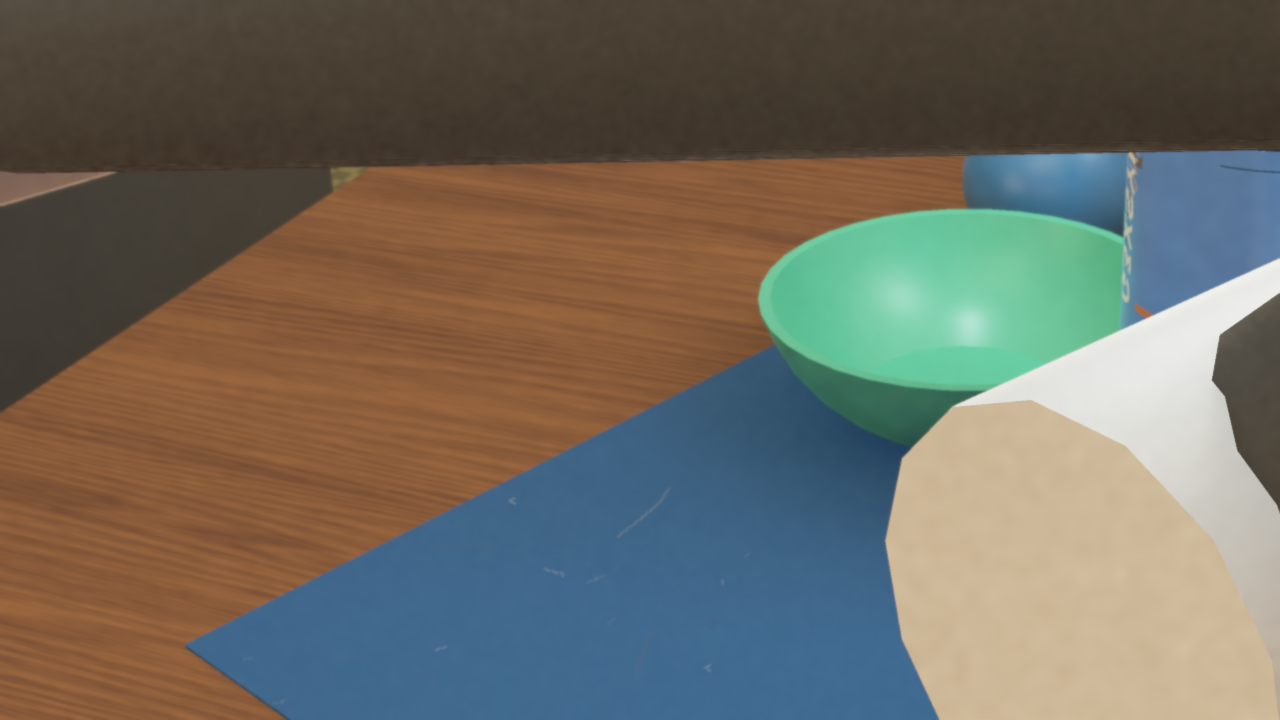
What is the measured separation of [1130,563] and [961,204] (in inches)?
17.89

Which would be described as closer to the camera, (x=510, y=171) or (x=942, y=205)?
(x=942, y=205)

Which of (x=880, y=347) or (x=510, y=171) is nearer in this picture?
(x=880, y=347)

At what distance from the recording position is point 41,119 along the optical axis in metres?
0.325

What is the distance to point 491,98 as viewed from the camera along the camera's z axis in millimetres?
257

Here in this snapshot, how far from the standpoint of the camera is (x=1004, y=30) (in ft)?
0.669

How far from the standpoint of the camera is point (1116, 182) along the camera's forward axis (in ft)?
1.960

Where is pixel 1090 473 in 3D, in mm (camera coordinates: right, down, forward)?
(50, 13, 236)

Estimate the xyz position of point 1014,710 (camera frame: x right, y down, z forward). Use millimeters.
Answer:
(46, 43, 262)

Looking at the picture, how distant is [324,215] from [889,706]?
0.327 meters

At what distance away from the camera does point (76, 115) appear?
12.52 inches

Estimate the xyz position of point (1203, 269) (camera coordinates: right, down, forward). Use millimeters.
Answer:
(112, -18, 423)

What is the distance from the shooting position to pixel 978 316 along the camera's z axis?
1.924ft

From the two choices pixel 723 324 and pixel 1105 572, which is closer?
pixel 1105 572

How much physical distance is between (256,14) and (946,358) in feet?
1.085

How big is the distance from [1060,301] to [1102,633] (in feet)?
1.125

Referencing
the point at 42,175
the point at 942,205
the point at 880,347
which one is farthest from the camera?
the point at 942,205

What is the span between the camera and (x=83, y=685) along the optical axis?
0.474 m

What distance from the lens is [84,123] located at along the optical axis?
318 mm

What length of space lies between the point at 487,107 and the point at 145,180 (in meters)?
0.753

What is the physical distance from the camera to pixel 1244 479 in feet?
0.757

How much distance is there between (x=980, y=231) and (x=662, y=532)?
0.140 meters

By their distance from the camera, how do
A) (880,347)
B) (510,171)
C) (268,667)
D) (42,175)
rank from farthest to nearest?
(510,171) > (880,347) > (268,667) > (42,175)
